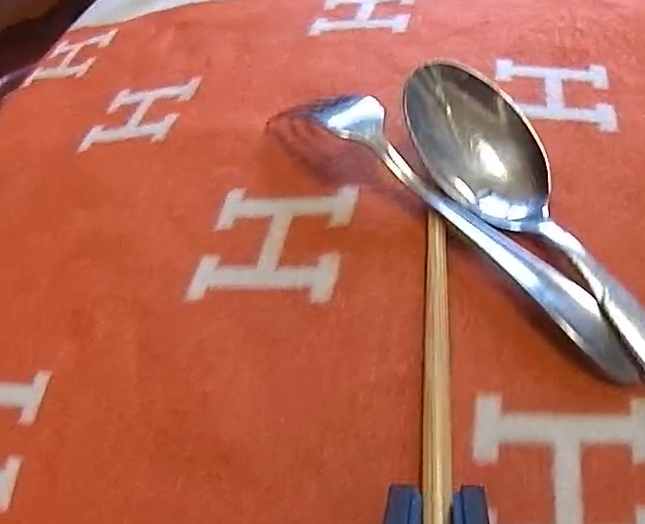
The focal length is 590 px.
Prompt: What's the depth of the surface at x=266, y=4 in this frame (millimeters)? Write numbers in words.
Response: two hundred ninety-seven millimetres

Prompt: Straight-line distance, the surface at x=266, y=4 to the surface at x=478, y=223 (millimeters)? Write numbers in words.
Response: two hundred two millimetres

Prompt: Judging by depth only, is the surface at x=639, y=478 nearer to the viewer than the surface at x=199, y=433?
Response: yes

